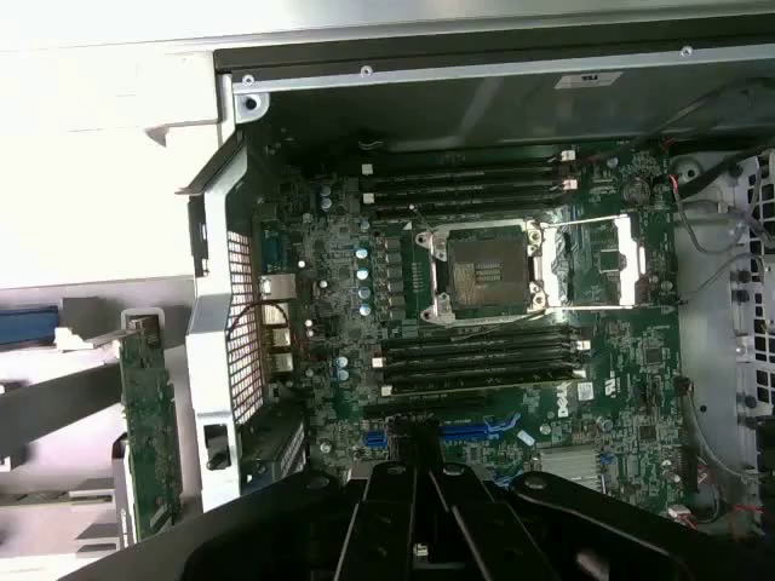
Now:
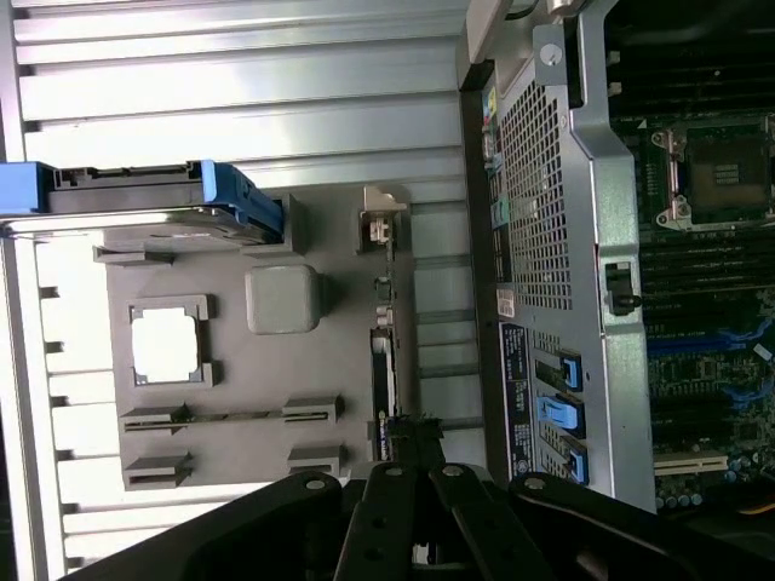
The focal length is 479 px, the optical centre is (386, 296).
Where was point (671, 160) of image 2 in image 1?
[432, 260]
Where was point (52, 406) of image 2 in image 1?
out of view
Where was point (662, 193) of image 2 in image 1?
[428, 290]
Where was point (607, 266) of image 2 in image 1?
[205, 427]
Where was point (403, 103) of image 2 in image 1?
hidden
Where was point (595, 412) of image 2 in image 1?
hidden
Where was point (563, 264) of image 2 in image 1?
hidden
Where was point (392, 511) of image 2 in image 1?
on the gripper
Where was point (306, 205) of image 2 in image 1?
[105, 300]
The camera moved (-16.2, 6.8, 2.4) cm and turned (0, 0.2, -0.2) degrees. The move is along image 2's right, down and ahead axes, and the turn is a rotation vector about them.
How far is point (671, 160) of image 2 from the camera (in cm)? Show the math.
Same point in image 1: (432, 260)
Lens distortion: small
With the camera's turn undone = (432, 260) rotated by (0, -0.2, 0.2) degrees = (430, 260)
Disparity in x = 430 - 671 = -241 px
Pixels from centre = 430 - 386 = 44 px
Depth = (focal length * move right - pixels from centre * move ahead) / disparity = (479 * (-16.2) - 44 * 2.4) / (-241) = (-7759.8 - 105.6) / (-241) = -7865.4 / (-241) = 32.6 cm
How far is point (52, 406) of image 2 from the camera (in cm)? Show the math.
Same point in image 1: out of view, so can't triangulate
Depth by eye: about 34.9 cm
